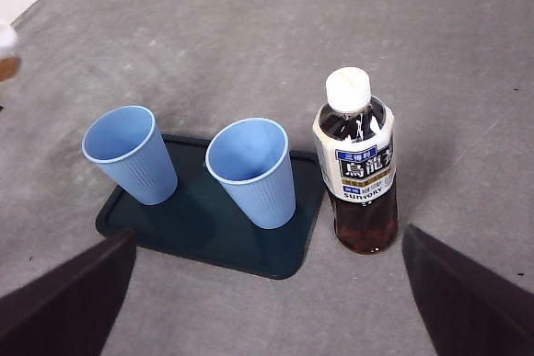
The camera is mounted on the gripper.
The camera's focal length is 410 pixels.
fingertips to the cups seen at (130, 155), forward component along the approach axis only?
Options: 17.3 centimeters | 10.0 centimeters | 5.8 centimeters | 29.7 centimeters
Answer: 29.7 centimeters
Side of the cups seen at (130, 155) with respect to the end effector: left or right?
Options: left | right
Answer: left
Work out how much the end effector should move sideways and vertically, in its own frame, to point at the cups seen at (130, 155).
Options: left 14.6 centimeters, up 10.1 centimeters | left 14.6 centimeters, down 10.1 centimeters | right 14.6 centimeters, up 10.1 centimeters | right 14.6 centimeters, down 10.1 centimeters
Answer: left 14.6 centimeters, down 10.1 centimeters
